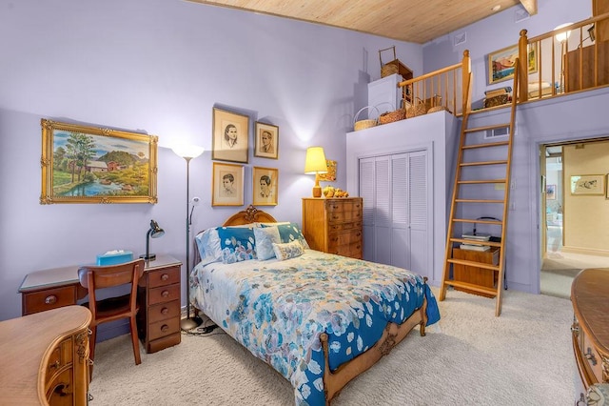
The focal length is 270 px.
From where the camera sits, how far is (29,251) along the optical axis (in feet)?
7.20

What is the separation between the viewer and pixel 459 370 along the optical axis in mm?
2031

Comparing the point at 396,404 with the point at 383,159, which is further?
the point at 383,159

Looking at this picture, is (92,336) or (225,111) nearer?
(92,336)

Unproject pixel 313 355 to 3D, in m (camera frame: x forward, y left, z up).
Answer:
(1.55, -0.05, -0.88)

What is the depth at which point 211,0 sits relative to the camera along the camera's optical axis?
10.1 feet

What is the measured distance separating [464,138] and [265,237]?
11.1 feet

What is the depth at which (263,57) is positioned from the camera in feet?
12.1

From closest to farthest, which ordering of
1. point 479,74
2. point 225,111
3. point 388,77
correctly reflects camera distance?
1. point 225,111
2. point 388,77
3. point 479,74

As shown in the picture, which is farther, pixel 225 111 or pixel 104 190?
pixel 225 111

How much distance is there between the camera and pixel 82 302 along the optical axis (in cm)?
236

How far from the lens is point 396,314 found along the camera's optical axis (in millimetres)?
2105

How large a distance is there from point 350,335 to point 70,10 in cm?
350

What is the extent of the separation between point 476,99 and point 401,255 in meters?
4.07

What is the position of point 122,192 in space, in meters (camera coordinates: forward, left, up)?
(2.60, 1.77, 0.10)

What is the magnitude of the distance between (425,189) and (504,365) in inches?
95.6

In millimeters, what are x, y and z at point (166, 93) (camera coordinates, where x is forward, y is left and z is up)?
(2887, 1480, 1173)

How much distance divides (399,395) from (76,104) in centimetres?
348

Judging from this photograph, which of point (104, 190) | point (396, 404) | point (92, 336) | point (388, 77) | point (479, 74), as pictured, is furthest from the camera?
point (479, 74)

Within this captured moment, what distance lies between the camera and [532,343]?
238cm

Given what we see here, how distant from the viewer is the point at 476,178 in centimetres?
410

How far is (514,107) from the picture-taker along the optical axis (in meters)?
3.54

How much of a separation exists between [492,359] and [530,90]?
4930 mm
